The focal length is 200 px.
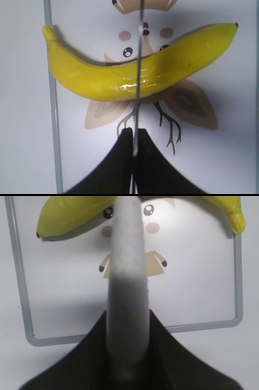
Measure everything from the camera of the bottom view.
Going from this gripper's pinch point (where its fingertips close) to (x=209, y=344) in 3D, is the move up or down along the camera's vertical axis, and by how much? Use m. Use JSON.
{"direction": "down", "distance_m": 0.038}

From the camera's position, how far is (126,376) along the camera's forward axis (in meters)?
0.08

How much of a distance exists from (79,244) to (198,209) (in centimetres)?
11.7

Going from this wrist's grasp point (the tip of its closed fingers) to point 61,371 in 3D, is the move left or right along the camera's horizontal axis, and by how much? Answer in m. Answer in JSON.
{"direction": "left", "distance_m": 0.021}

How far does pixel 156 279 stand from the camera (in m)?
0.20

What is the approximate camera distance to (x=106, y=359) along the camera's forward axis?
0.08 metres

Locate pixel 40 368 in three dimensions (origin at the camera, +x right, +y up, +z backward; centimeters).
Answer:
(-9.4, -8.8, -21.1)

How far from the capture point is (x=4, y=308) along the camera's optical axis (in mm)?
200

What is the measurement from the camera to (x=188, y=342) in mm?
214

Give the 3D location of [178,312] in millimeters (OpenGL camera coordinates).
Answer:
(49, -27, -201)

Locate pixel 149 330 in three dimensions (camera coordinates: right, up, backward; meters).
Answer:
(0.009, -0.021, -0.093)

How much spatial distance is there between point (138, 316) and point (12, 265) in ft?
0.54

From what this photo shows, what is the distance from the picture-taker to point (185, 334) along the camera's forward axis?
212 mm

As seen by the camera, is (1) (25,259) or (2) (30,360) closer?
(1) (25,259)

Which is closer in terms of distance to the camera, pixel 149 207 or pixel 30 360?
pixel 149 207

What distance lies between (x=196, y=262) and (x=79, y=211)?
0.12 metres

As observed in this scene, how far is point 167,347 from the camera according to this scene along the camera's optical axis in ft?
0.26

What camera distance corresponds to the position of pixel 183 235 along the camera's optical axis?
0.19 m

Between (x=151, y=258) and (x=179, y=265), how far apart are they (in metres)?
0.03

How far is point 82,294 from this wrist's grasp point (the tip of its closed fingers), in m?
0.09

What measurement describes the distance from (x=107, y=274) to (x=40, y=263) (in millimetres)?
64

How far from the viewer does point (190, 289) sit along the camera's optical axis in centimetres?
19.8

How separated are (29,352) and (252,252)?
9.78 inches

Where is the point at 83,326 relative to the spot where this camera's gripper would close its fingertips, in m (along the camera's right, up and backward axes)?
(-0.046, -0.016, -0.079)
